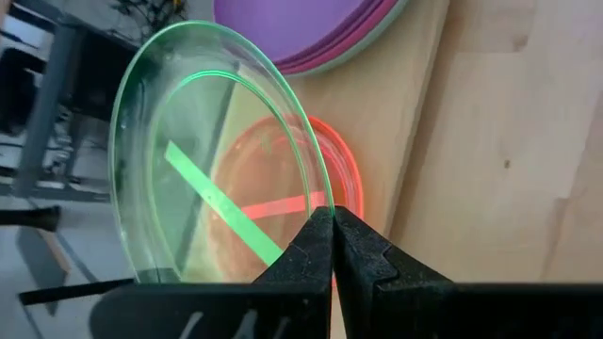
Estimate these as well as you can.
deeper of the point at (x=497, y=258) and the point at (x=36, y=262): point at (x=36, y=262)
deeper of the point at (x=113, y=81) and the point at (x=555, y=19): point at (x=113, y=81)
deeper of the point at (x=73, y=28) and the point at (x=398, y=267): point at (x=73, y=28)
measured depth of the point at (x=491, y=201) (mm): 212
